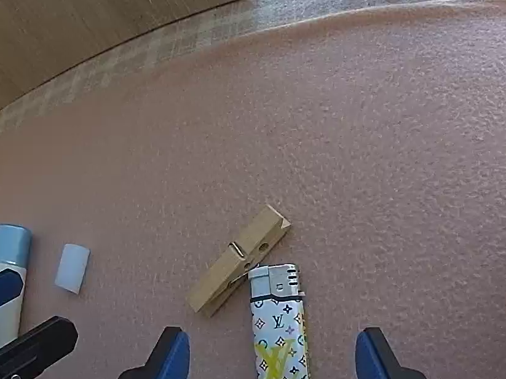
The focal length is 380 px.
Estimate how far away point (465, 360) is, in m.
0.132
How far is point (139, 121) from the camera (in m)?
0.242
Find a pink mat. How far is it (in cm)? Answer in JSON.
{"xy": [392, 156], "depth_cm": 16.8}
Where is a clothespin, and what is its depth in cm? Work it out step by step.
Pixel: (240, 268)
Edge pixels: (192, 307), (281, 213)
Apparent size = sqrt((281 - 192)**2 + (307 - 213)**2) = 129 px
Real size ~ 5.9 cm
Distance from the camera = focal length * real size / apparent size = 380 * 5.9 / 129 = 17.4 cm
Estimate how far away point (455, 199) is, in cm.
15.2
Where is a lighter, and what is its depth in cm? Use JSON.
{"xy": [283, 359], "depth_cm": 15.0}
